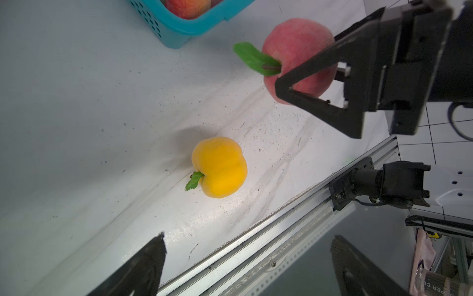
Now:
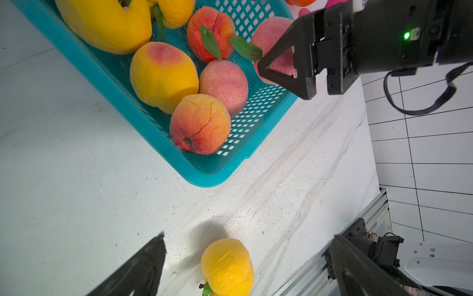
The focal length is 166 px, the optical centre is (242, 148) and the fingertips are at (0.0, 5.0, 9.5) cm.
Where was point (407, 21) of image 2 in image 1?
out of view
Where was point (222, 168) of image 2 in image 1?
[197, 17]
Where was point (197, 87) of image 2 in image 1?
out of view
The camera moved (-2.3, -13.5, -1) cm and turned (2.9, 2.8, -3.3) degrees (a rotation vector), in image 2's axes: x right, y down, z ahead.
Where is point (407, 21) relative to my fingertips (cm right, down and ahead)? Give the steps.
Same point in image 1: out of view, so can't triangulate
Depth by eye ≈ 11.8 cm
Right of the camera ≈ 11.8 cm
Down from the camera ≈ -8.5 cm
Offset = (right, down, depth) - fingertips = (11.8, -8.5, 11.8) - (0.0, 5.0, 9.5) = (11.8, -13.5, 2.3) cm
Would the fingertips close on that exact spot? no
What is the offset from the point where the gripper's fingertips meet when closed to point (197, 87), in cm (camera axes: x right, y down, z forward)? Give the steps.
Same point in image 1: out of view, so can't triangulate
Depth by eye ≈ 21.4 cm
Right of the camera ≈ -5.7 cm
Down from the camera ≈ -7.3 cm
Offset = (right, down, depth) - fingertips = (-5.7, -7.3, 21.4) - (0.0, 5.0, 9.5) = (-5.7, -12.3, 11.9) cm
Would the fingertips close on that exact spot? no
